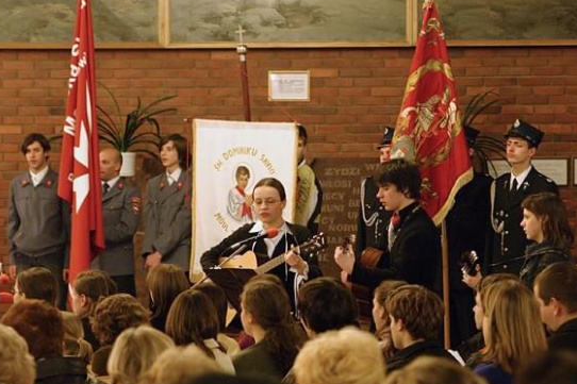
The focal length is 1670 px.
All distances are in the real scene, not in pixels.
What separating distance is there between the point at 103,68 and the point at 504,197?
3891 mm

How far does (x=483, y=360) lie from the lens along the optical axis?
229 inches

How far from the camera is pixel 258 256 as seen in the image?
9544 millimetres

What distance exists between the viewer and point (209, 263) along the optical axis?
982cm

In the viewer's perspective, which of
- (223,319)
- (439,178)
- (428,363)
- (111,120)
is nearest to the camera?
(428,363)

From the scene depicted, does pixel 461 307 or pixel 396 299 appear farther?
pixel 461 307

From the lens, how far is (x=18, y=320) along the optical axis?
5738 mm

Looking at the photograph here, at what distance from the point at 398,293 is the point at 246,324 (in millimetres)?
698

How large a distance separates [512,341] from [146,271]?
8128mm

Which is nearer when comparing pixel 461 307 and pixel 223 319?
pixel 223 319

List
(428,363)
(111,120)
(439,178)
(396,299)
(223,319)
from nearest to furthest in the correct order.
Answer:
(428,363) < (396,299) < (223,319) < (439,178) < (111,120)

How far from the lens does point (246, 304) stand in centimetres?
656

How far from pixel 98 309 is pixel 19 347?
197 centimetres

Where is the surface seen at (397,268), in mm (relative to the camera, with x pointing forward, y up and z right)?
(8990, -412, 587)

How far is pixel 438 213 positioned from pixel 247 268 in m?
2.67

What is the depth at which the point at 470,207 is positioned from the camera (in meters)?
12.3

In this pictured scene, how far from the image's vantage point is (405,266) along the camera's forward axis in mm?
8985

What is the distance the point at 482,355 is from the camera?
591cm

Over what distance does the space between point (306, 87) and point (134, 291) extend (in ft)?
7.24

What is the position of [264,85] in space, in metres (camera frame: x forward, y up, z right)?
(13.89, 0.88, -0.20)

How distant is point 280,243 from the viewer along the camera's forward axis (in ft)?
31.4

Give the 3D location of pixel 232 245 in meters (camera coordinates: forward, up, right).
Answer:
(9.83, -0.31, -0.33)

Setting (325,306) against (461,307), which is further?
(461,307)
